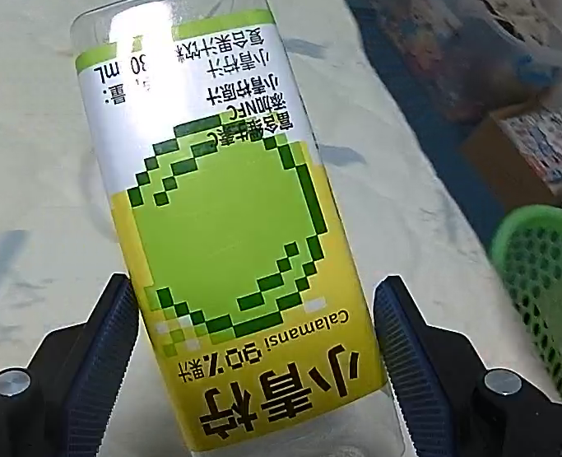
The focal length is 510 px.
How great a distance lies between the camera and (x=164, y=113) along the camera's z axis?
0.367ft

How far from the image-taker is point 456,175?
917 mm

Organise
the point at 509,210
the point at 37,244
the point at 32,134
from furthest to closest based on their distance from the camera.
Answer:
the point at 509,210 → the point at 32,134 → the point at 37,244

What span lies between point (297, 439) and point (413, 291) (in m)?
0.202

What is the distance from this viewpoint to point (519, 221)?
448 millimetres

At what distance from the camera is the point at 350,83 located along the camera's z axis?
0.405 m

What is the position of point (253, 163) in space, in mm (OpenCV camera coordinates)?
(-6, -15, 115)

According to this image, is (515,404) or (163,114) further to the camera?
(163,114)

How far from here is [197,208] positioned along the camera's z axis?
112 mm

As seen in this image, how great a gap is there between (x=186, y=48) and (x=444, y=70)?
3.239ft

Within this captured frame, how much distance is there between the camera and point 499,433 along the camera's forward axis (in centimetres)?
7.3

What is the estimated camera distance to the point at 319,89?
0.384 meters

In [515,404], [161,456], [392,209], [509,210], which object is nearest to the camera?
[515,404]

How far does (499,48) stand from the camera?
0.868 m

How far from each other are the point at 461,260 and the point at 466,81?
74.2cm

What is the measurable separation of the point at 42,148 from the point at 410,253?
0.231m

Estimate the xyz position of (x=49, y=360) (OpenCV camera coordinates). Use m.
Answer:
(-0.043, 0.026, 0.086)

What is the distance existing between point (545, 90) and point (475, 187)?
0.349m

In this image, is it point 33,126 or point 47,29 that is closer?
point 33,126

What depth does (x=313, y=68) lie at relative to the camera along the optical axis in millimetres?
396

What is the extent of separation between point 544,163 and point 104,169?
1.001 metres

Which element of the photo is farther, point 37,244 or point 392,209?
point 392,209

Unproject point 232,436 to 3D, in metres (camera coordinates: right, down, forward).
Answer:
(-0.011, 0.049, 0.111)
